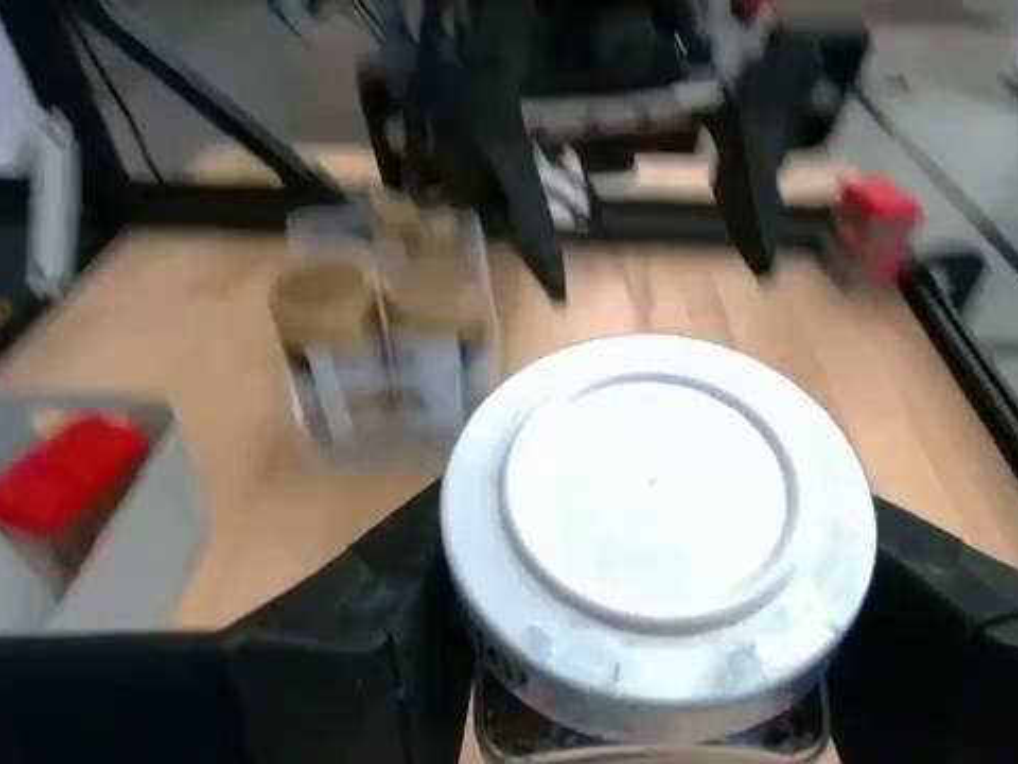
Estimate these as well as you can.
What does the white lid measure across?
I'd put it at 4.7 cm.
